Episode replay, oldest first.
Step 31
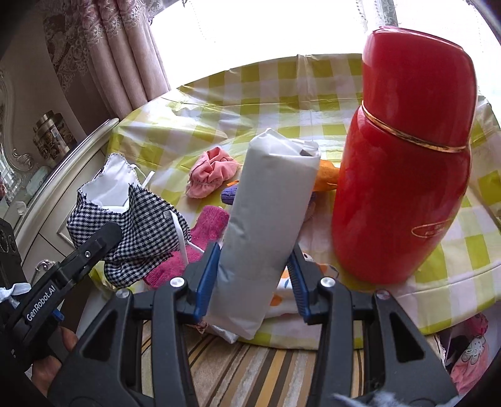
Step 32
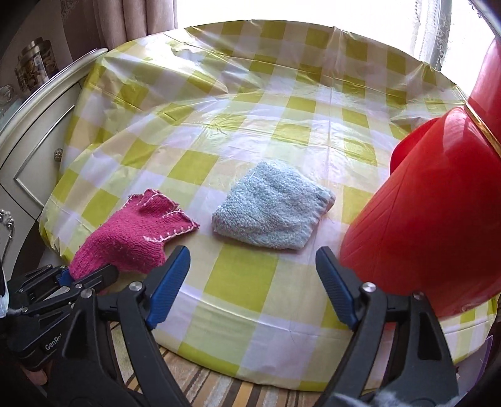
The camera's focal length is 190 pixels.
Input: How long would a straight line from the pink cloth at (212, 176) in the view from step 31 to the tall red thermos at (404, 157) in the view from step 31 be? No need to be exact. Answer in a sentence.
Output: The segment joining the pink cloth at (212, 176) in the view from step 31 and the tall red thermos at (404, 157) in the view from step 31 has a length of 282 mm.
